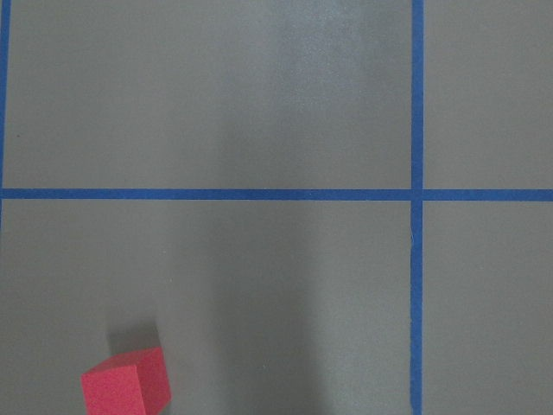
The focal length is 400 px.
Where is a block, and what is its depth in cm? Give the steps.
Position in the image: (127, 384)
Endpoints: (84, 394), (166, 378)
Size in pixels = √((166 - 84)² + (394 - 378)²) = 84 px
Real size ≈ 6.8 cm
Distance = focal length × real size / size in pixels = 400 × 6.8 / 84 = 32.4 cm
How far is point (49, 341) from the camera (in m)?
0.385
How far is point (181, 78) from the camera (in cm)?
37.6
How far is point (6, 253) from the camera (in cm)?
39.3
